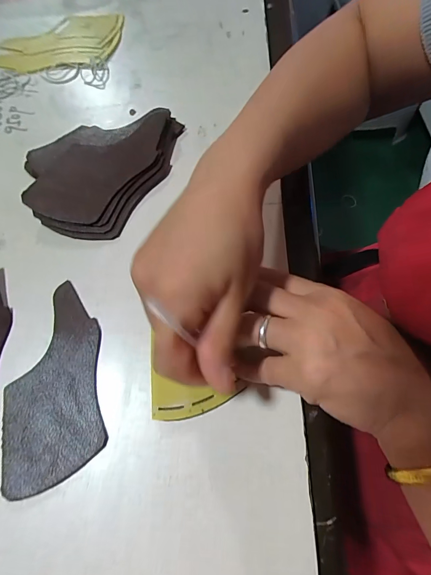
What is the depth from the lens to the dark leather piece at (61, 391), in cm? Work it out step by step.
Edges: (56, 289), (56, 486)
Physical size across the view ≈ 14.9 cm
Size in the image = 486 - 289 = 197 px
Focal length ≈ 330 px
Distance = focal length × physical size / size in the image = 330 × 14.9 / 197 = 25.0 cm
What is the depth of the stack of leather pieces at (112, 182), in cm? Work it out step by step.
Edges: (24, 169), (171, 169)
Physical size across the view ≈ 14.2 cm
Size in the image = 171 - 24 = 147 px
Distance = focal length × physical size / size in the image = 330 × 14.2 / 147 = 31.9 cm
